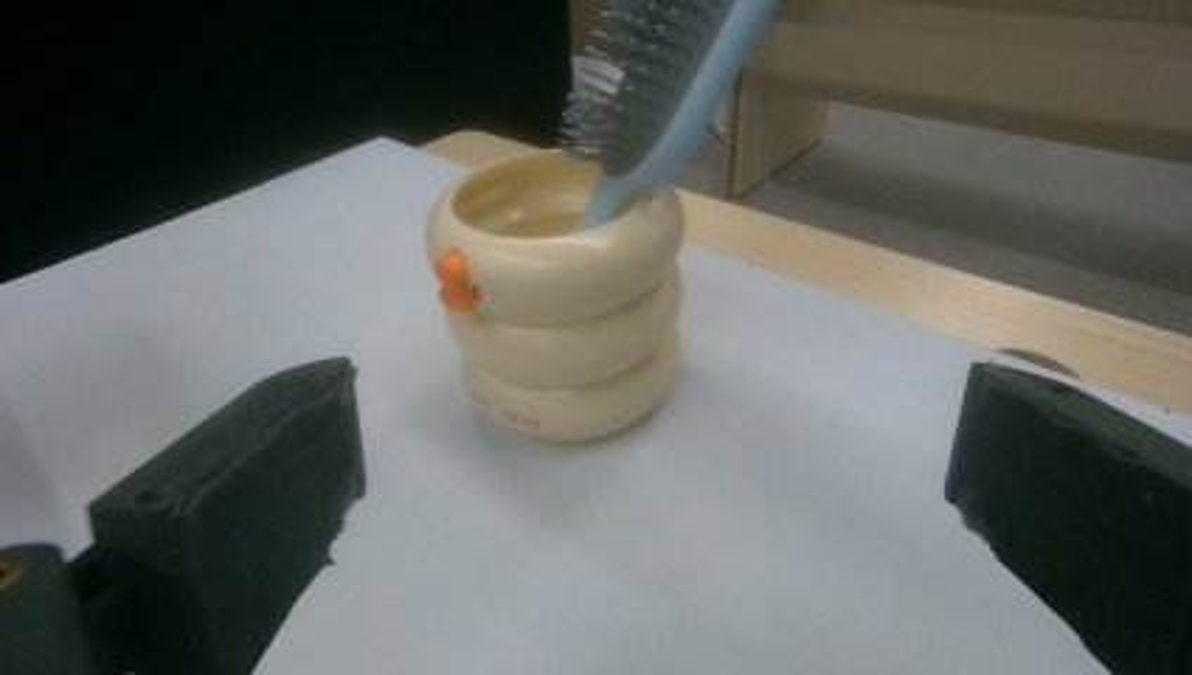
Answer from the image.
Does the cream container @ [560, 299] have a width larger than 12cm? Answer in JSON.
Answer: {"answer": false}
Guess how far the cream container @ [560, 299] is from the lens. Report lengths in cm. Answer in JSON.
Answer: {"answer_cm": 21.7}
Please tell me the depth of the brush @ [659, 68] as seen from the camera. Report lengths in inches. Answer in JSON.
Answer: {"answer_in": 7.9}
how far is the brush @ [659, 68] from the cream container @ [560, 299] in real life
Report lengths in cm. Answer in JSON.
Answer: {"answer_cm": 8.4}
